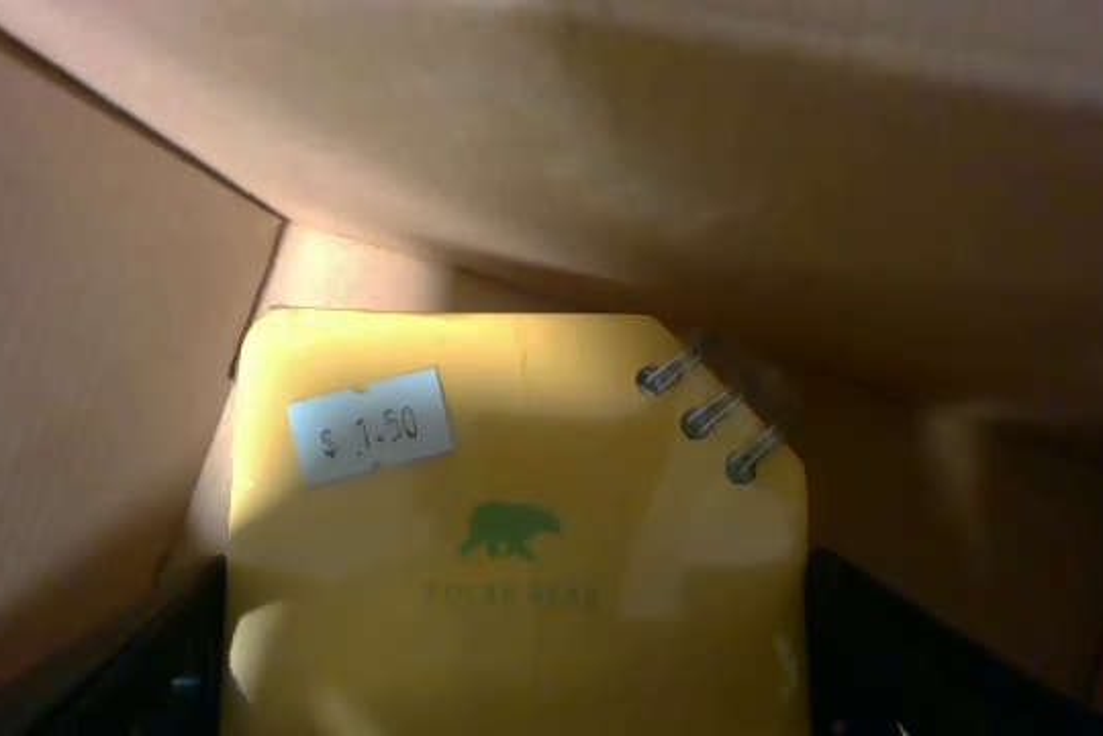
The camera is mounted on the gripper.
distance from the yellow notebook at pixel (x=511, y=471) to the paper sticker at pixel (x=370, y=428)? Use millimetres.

19

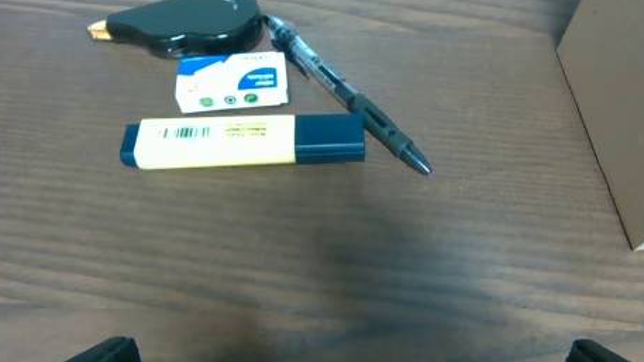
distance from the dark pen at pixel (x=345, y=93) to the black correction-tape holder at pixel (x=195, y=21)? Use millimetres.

95

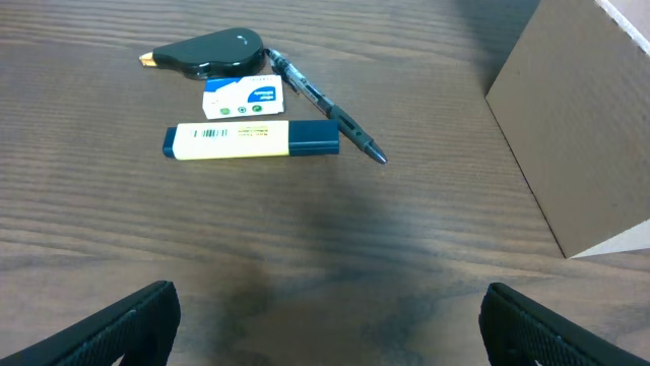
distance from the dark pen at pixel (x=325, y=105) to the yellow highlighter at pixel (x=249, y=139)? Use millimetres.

63

